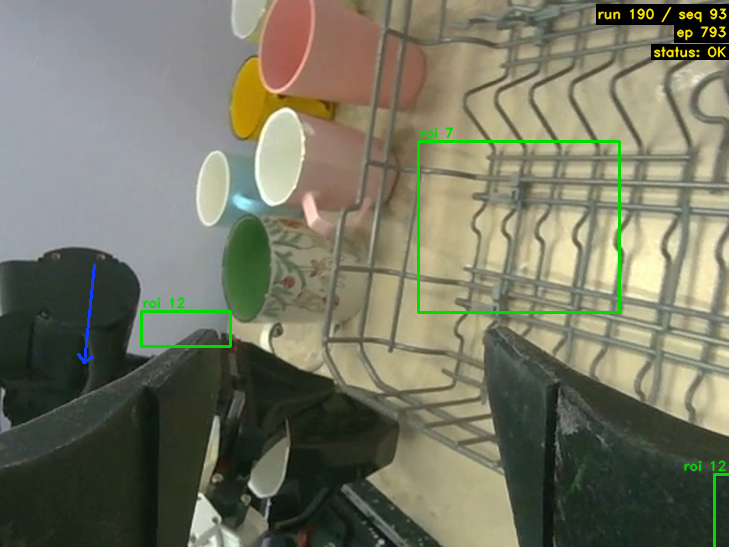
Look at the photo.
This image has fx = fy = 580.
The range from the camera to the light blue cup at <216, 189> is 65.6 cm.
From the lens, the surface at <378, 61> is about 44.5 cm away.
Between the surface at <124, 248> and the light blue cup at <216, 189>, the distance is 17.7 cm.
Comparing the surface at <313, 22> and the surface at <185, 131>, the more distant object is the surface at <185, 131>.
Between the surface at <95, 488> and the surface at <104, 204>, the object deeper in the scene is the surface at <104, 204>.
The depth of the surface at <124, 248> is 74.2 cm.
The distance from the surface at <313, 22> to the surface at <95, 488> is 41.7 cm.
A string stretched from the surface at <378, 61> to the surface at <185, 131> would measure 39.5 cm.
